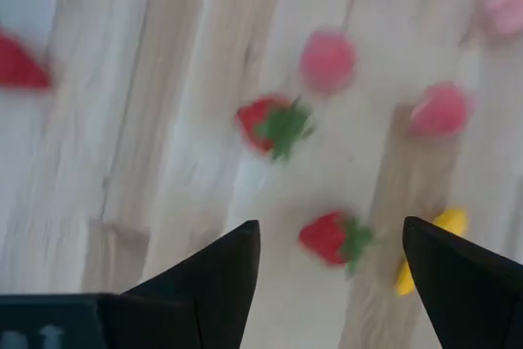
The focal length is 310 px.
Input: how much further does the gripper need to advance to be level with the red strawberry @ <15, 72>
Report lengths in meters. Just the number.
Output: 0.086
Input: Are you pointing at the small round pink toy fruit @ <329, 53> closely enough that the miss is under 0.03 metres? (yes/no)
Output: no
Input: right of the claw: the red strawberry @ <15, 72>? (yes/no)
Output: no
Input: What forward advance puts the fingertips level with the small round pink toy fruit @ <329, 53>? Report lengths in meters. Just the number.
Output: 0.088
